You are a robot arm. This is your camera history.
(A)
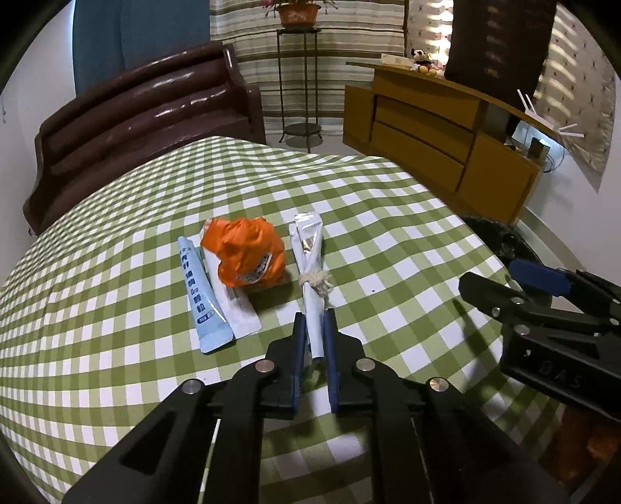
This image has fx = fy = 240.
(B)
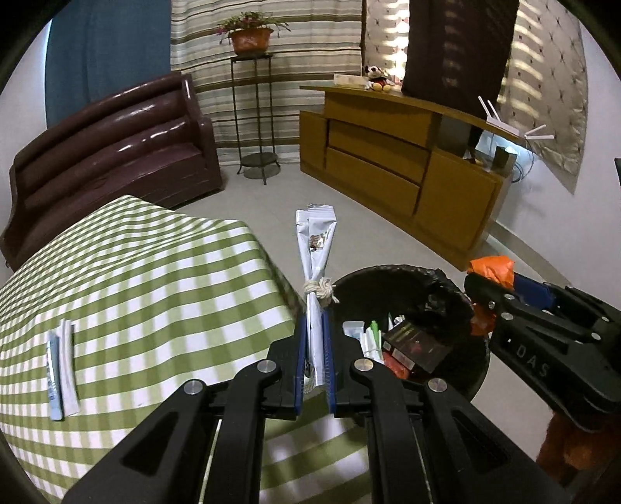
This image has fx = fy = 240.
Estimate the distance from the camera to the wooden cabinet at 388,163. 105.1 centimeters
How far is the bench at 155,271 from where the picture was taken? 18.9 centimeters
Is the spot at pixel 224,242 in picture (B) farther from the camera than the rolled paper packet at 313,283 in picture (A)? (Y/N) Y
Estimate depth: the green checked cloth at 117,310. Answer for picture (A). 13.7 centimeters
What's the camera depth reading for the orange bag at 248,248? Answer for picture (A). 12.0 centimeters
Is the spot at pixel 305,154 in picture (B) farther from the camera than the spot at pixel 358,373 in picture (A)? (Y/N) Y
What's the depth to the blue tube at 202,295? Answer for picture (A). 13.6 centimeters
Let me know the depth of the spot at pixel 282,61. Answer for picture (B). 130.8 centimeters
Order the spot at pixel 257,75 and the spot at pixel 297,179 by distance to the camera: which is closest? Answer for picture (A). the spot at pixel 297,179
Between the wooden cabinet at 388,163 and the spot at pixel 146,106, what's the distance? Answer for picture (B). 179.7 centimeters
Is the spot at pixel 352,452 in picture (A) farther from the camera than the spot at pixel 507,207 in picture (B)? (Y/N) N
